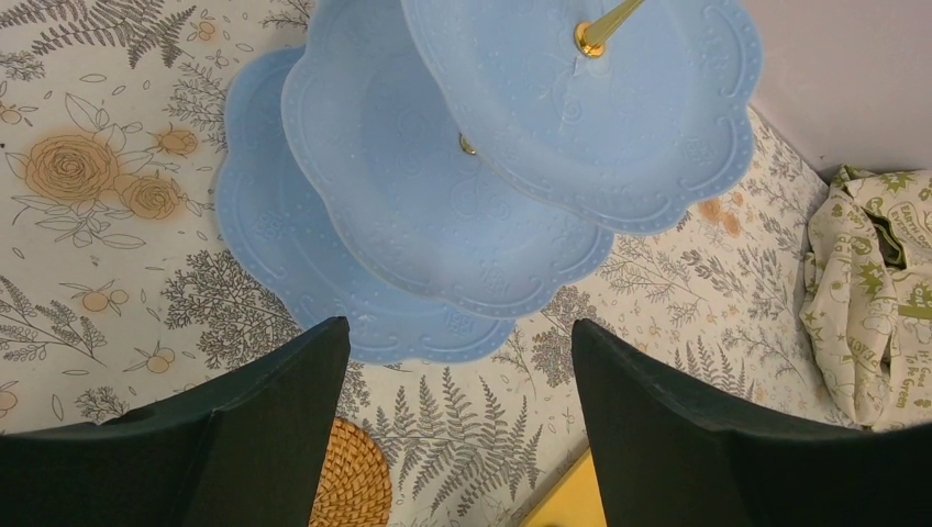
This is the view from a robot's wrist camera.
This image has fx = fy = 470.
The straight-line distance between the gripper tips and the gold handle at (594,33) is 12.1 centimeters.
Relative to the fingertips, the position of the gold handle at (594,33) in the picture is higher.
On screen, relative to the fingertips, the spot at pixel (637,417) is lower.
